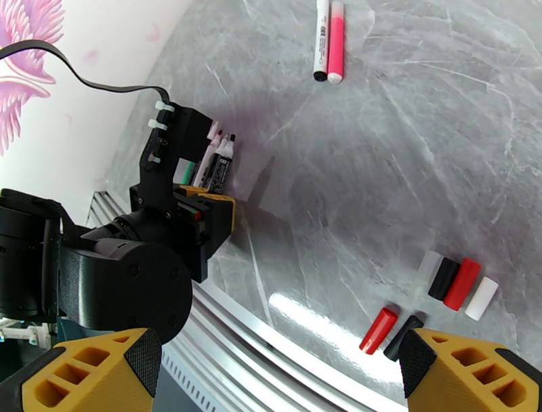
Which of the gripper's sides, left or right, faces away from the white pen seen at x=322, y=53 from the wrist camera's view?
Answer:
left
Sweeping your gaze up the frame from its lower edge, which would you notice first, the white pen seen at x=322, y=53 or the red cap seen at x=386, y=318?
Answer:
the red cap
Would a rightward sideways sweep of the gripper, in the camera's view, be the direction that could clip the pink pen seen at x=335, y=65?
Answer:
yes
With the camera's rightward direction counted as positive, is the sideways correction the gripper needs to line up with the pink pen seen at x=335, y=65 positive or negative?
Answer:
positive
